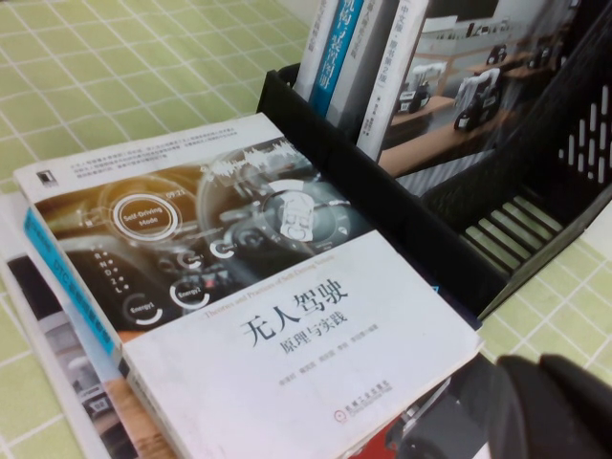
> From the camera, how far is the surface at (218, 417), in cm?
approximately 27.5 centimetres
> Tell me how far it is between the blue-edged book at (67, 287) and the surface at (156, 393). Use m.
approximately 0.103 metres
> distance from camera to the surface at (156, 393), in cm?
approximately 27.7 centimetres
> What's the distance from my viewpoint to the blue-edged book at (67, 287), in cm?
approximately 34.1 centimetres
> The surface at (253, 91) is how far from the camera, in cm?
approximately 58.9 centimetres
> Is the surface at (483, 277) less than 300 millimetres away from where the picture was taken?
no
